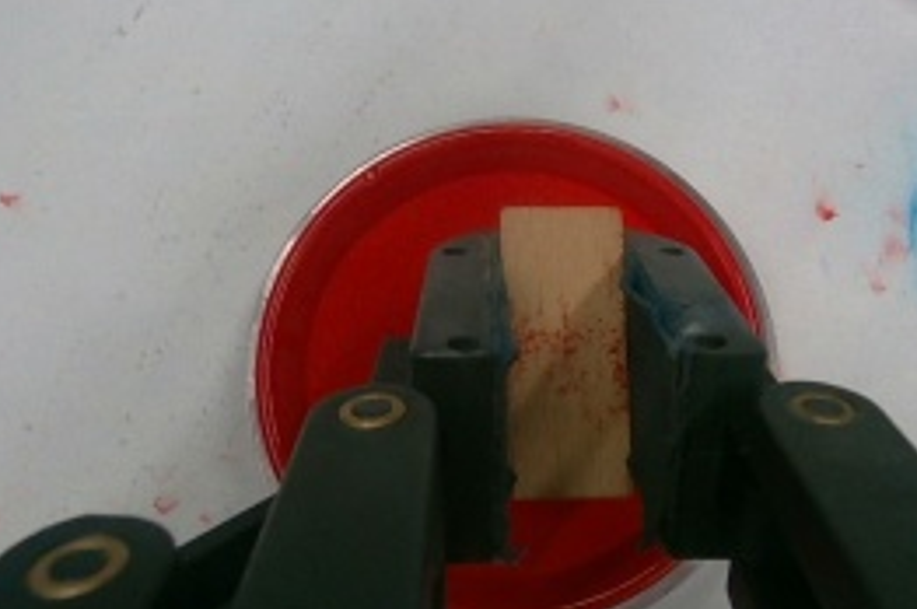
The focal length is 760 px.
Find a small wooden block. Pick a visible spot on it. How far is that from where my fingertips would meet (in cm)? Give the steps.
Where the fingertips would meet: at (552, 314), depth: about 10.8 cm
Small wooden block: at (561, 239), depth: about 10.0 cm
Ahead = object depth - fingertip depth = 10.0 - 10.8 = -0.8 cm
Right of the fingertips: about 0.1 cm
Down from the fingertips: about -0.9 cm
Straight-line distance = sqrt(ahead^2 + right^2 + down^2) = sqrt((-0.8)^2 + 0.1^2 + (-0.9)^2) = 1.2 cm
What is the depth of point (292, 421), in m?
0.112
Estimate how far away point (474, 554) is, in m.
0.085
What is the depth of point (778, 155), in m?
0.133
